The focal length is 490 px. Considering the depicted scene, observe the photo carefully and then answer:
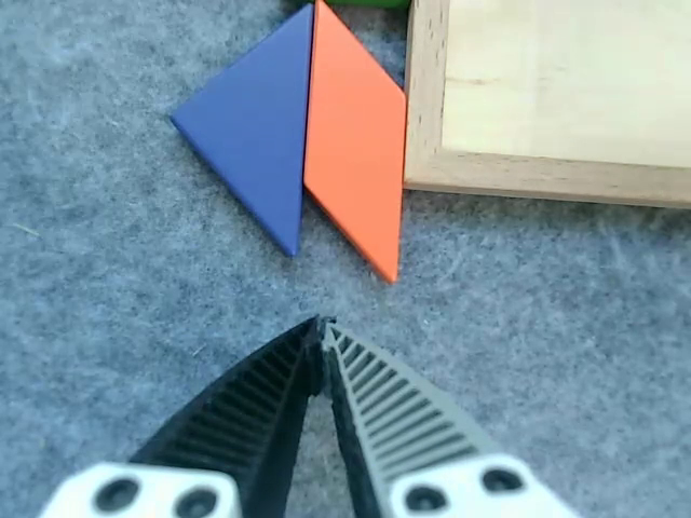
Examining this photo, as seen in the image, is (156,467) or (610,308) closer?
(156,467)

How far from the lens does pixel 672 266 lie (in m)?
0.136

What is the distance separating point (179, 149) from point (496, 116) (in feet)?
0.273

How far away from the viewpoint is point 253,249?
5.03 inches

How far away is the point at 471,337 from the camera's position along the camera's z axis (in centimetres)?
13.2

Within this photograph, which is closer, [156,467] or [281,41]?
[156,467]

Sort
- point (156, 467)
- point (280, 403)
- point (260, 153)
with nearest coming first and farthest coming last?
1. point (156, 467)
2. point (280, 403)
3. point (260, 153)

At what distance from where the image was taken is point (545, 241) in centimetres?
13.4

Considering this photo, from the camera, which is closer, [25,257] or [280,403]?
[280,403]

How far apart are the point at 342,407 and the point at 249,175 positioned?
5.9cm

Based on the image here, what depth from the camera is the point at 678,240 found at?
5.37 inches

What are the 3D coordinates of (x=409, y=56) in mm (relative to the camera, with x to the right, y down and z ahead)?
(17, -53, 125)

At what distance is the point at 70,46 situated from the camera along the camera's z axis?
4.99 inches

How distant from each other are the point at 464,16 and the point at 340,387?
0.102 meters

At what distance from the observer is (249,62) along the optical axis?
0.120m

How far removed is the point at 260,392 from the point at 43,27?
11.0 centimetres

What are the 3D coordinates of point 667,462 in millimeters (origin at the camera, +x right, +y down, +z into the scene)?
(89, 55, 134)

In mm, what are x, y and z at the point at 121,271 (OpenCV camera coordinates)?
(-57, 3, 125)

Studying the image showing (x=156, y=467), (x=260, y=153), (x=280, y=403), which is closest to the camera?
(x=156, y=467)

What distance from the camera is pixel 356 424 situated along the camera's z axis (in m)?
0.087

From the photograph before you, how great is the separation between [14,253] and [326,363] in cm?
8.4

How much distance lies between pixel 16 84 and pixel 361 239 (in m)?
0.097

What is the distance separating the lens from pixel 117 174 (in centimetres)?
12.6
